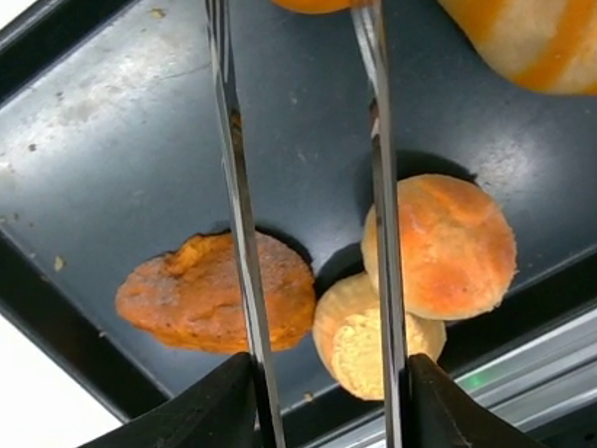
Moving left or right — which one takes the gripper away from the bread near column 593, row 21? left
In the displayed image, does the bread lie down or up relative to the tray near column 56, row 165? up
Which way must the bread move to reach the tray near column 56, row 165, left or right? left
